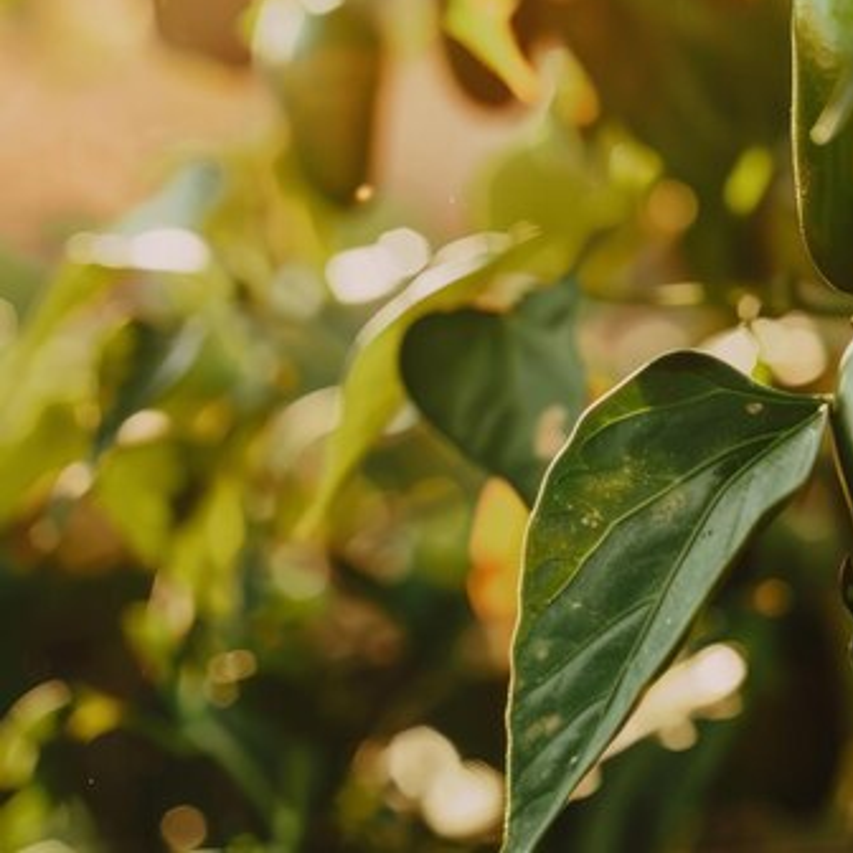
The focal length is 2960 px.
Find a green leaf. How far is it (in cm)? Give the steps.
Location: (638, 554)
Edges: (506, 844), (734, 371)
Apparent size = √((734 - 506)² + (844 - 371)²) = 525 px
Physical size ≈ 6.4 cm
Distance from the camera = focal length · physical size / apparent size = 2960 · 6.4 / 525 = 36.1 cm
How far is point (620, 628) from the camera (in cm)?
35.1
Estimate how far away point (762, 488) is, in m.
0.360
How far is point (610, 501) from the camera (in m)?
0.364
